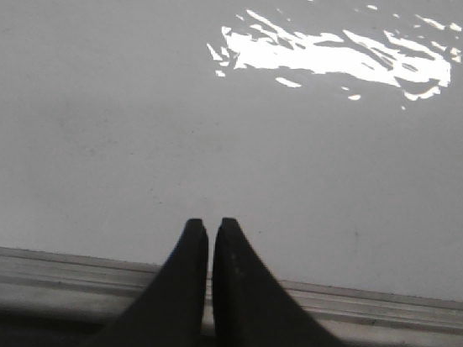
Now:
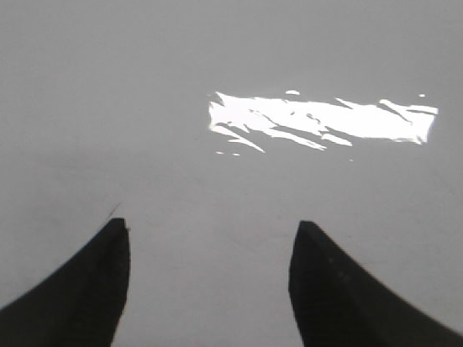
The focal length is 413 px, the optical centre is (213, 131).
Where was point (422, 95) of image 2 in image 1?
out of view
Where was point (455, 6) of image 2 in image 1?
out of view
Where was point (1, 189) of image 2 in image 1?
out of view
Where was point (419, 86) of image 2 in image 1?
out of view
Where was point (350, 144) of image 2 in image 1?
out of view
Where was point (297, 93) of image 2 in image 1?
out of view
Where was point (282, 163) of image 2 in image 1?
out of view
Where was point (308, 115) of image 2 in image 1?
out of view
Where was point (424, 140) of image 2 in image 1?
out of view
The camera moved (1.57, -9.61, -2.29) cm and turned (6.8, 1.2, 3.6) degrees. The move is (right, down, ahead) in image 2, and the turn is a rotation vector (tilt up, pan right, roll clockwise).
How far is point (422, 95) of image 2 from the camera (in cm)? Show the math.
In image 1: out of view, so can't triangulate
Estimated depth: about 23.7 cm
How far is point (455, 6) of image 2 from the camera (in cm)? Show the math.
In image 1: out of view, so can't triangulate
Estimated depth: about 25.8 cm
